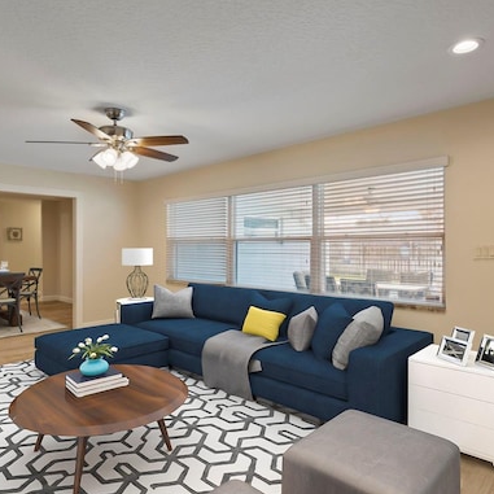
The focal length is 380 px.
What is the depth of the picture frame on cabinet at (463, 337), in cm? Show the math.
Edges: (451, 330), (473, 339)
True size ~ 16.2 cm
Size in pixels = sqrt((473 - 451)**2 + (339 - 330)**2) = 24 px
Depth = focal length * true size / size in pixels = 380 * 16.2 / 24 = 256.5 cm
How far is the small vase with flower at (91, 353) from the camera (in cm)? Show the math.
Edges: (79, 371), (117, 347)
True size ~ 31.2 cm
Size in pixels = sqrt((117 - 79)**2 + (371 - 347)**2) = 45 px
Depth = focal length * true size / size in pixels = 380 * 31.2 / 45 = 263.5 cm
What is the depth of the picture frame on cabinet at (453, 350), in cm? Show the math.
Edges: (439, 345), (468, 355)
True size ~ 20.7 cm
Size in pixels = sqrt((468 - 439)**2 + (355 - 345)**2) = 31 px
Depth = focal length * true size / size in pixels = 380 * 20.7 / 31 = 253.7 cm
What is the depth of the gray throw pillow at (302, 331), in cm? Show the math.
Edges: (311, 306), (297, 351)
True size ~ 41.4 cm
Size in pixels = sqrt((311 - 297)**2 + (351 - 306)**2) = 47 px
Depth = focal length * true size / size in pixels = 380 * 41.4 / 47 = 334.7 cm
